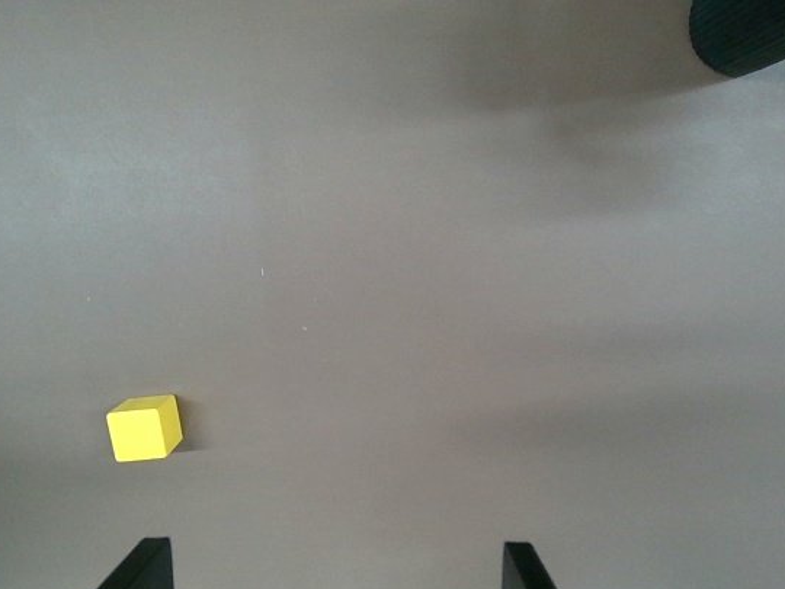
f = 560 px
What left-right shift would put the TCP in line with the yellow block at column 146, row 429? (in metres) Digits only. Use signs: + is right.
-0.202

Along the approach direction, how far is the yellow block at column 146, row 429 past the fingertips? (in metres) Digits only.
0.351

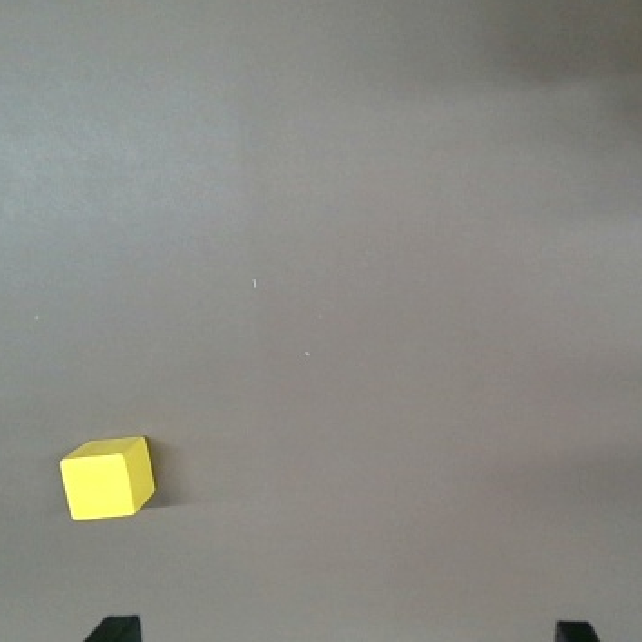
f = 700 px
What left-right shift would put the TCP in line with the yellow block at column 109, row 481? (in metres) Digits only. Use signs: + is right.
-0.202

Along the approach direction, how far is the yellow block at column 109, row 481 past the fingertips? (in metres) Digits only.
0.352

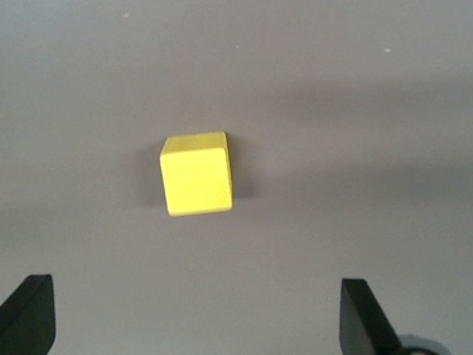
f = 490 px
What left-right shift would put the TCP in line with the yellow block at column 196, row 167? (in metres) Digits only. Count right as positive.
-0.015

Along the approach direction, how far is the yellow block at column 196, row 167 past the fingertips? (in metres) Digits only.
0.199

